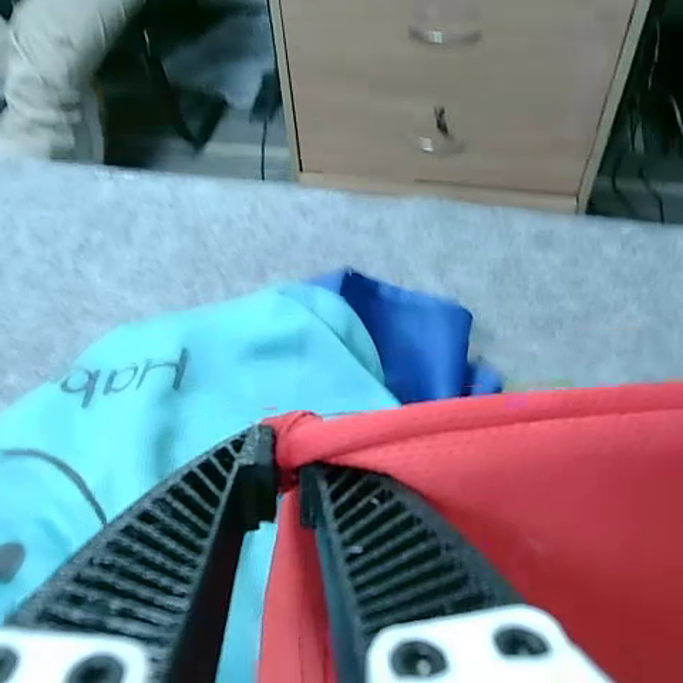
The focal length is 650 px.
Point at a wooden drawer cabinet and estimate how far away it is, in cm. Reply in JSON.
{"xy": [453, 86], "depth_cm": 90.8}
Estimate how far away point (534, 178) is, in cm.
97.1
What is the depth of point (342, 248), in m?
0.39
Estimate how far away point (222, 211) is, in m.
0.43
